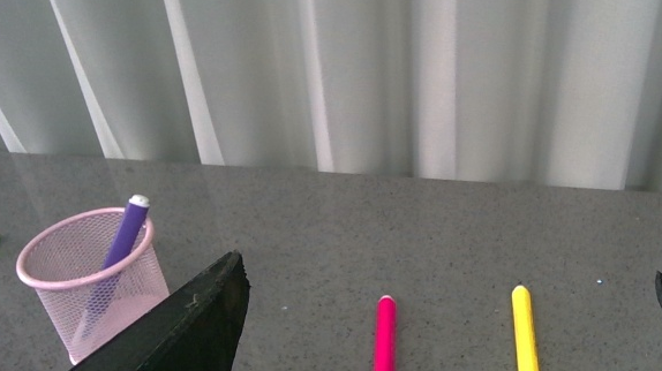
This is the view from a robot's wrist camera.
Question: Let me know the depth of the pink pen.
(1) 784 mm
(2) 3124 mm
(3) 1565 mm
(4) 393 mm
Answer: 4

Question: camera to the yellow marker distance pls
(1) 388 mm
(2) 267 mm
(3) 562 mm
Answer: 1

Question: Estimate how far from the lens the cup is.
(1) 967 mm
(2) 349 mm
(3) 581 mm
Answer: 2

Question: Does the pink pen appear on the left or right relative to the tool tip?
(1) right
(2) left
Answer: 2

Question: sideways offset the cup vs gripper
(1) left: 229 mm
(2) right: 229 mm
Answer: 1

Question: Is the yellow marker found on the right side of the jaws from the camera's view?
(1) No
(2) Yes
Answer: 2

